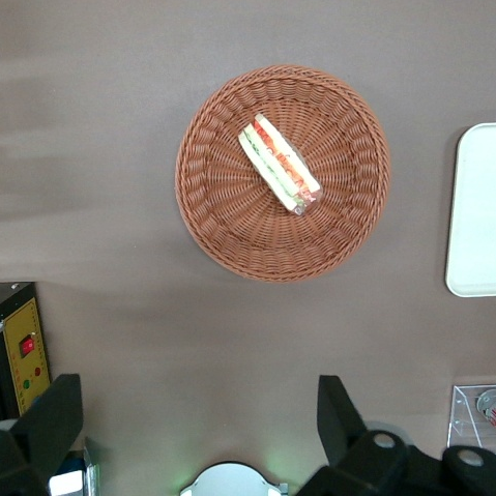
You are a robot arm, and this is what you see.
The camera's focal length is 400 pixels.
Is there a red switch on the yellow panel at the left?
Yes, there is
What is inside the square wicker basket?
The basket is round; it holds a wrapped sandwich
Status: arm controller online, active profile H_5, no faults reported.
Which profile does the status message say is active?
H_5
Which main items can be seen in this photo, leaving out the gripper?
Wicker basket, wrapped sandwich, white tray, black-and-yellow box, clear container
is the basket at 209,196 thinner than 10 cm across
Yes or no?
no
